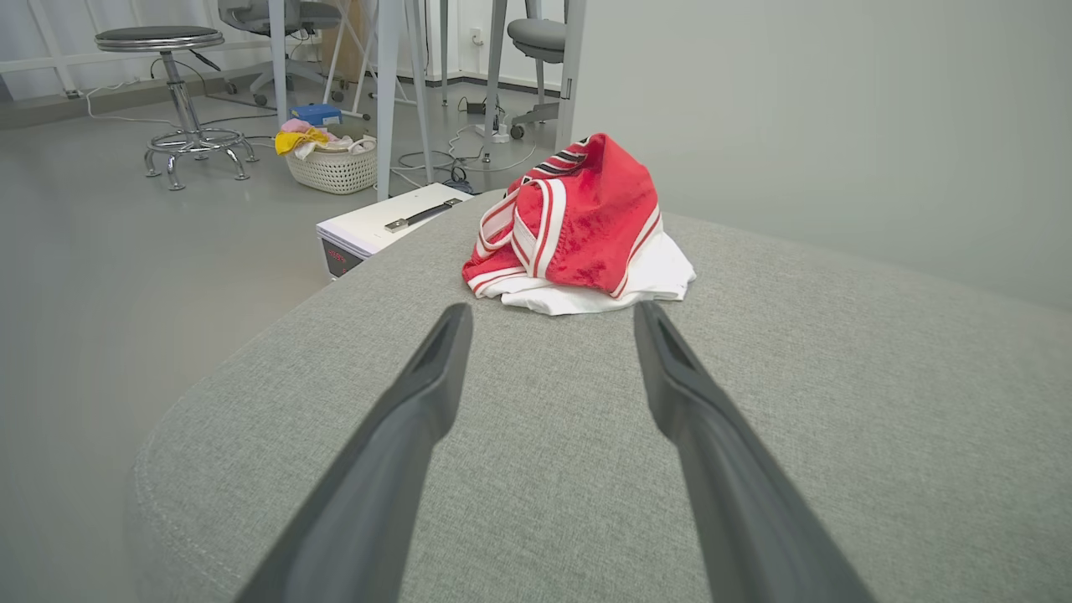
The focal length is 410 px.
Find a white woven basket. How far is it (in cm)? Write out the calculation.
Location: (337, 172)
Edges: (331, 151), (333, 193)
Size in pixels = √((333 - 331)² + (193 - 151)²) = 42 px
True size ≈ 13.4 cm
Distance = focal length × true size / size in pixels = 410 × 13.4 / 42 = 130.8 cm
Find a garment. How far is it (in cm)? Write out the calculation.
Location: (574, 252)
Edges: (474, 292), (658, 207)
Size in pixels = √((658 - 474)² + (292 - 207)²) = 203 px
True size ≈ 15.9 cm
Distance = focal length × true size / size in pixels = 410 × 15.9 / 203 = 32.1 cm
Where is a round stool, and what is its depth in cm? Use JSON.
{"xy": [162, 38], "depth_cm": 108.9}
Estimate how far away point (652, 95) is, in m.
0.658
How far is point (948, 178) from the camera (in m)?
0.541
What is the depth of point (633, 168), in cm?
31.3
